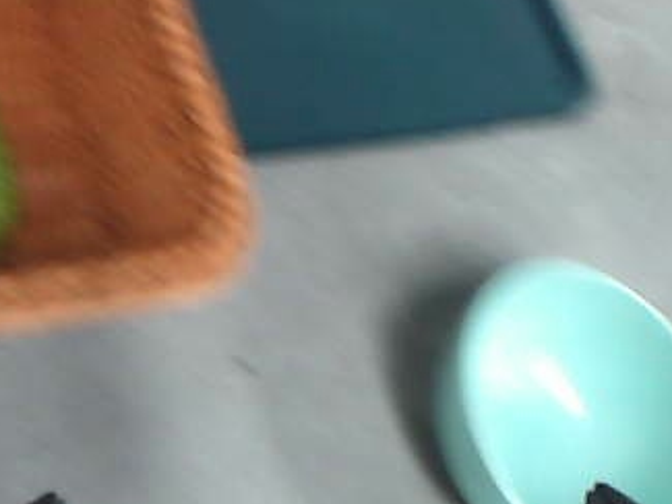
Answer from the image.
How far away from the viewer does point (625, 331) sit (m)? Round it. Just the number.

0.40

distance from camera to point (356, 277) (m)? Round it. Just the number.

0.39

what depth is point (232, 38) at
Give it in m. Round it. Just the number.

0.42

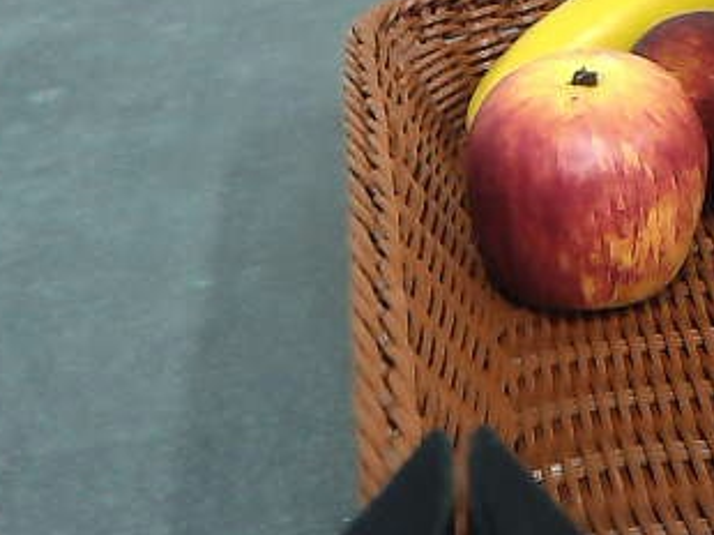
How far away from the viewer does point (286, 171) sit (m)? Round it. Just the number.

0.42

distance from camera to point (358, 65) (m)? Round it. Just the number.

0.35

what depth is point (544, 93) at
Give it in m. Round it. Just the number.

0.29

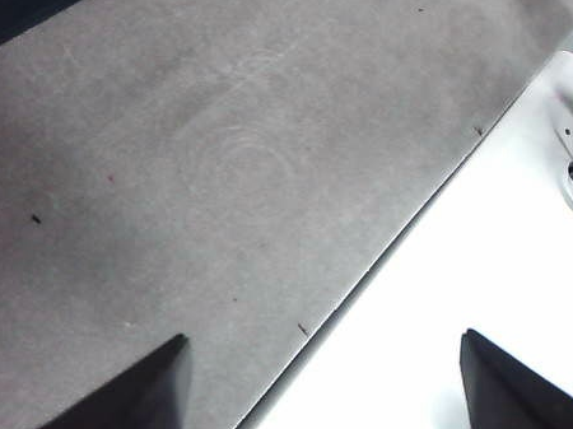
How far away from the viewer does point (13, 196) sit (m)? Round it. Just the number.

0.31

distance from camera to point (390, 127) (m)? Round it. Just the number.

0.41

what depth is point (446, 167) at
Give it in m. Round it. Just the number.

0.42

